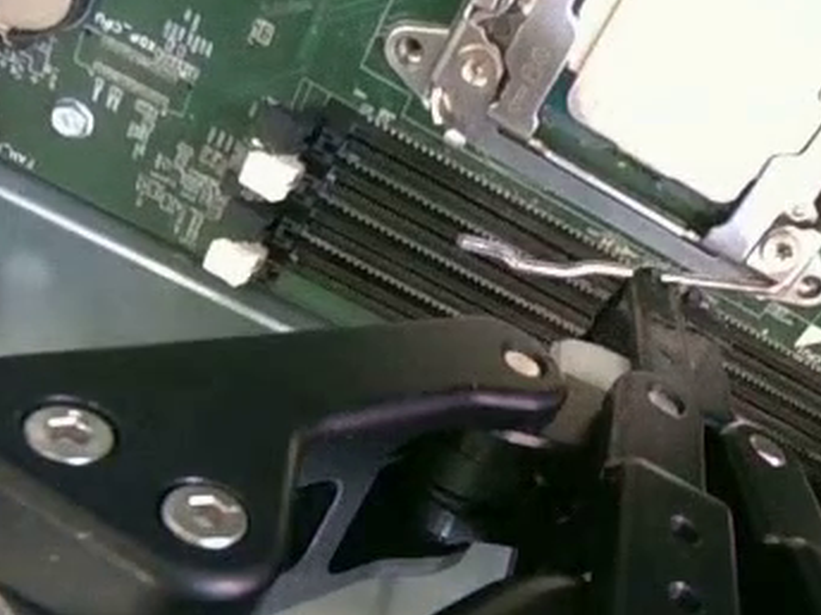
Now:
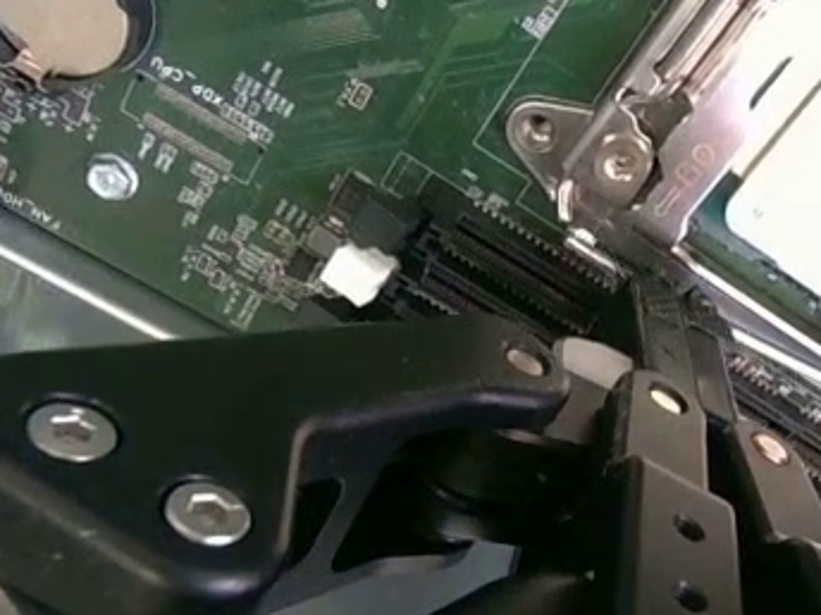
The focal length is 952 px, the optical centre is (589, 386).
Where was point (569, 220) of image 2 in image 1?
[441, 123]
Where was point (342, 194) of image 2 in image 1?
[258, 118]
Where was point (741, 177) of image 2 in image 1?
[575, 72]
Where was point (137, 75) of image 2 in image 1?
[85, 29]
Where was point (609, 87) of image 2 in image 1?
[460, 7]
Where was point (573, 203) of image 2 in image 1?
[444, 109]
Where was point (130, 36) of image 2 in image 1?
out of view
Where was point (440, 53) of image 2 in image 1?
out of view
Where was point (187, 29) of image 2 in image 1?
out of view
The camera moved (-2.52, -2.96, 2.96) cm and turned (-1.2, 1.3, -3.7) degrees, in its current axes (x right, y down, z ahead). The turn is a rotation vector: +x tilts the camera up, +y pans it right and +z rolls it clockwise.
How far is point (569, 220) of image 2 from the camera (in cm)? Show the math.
Same point in image 1: (441, 123)
Lens distortion: small
Corrected for the turn = (441, 123) rotated by (1.2, -1.3, 3.7) degrees = (436, 91)
Disparity in x = 436 − 569 = -133 px
Pixels from centre = 436 − 589 = -153 px
Depth = (focal length × move right − pixels from centre × move ahead) ÷ disparity = (952 × (-2.52) − (-153) × 2.96) ÷ (-133) = (-2399.04 − (-452.88)) ÷ (-133) = -1946.16 ÷ (-133) = 14.6 cm
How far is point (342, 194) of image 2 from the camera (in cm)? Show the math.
Same point in image 1: (258, 118)
Lens distortion: small
Corrected for the turn = (258, 118) rotated by (1.2, -1.3, 3.7) degrees = (250, 72)
Disparity in y = 72 − 194 = -122 px
Pixels from centre = 72 − 386 = -314 px
Depth = (focal length × move down − pixels from centre × move ahead) ÷ disparity = (952 × (-2.96) − (-314) × 2.96) ÷ (-122) = (-2817.92 − (-929.44)) ÷ (-122) = -1888.48 ÷ (-122) = 15.5 cm
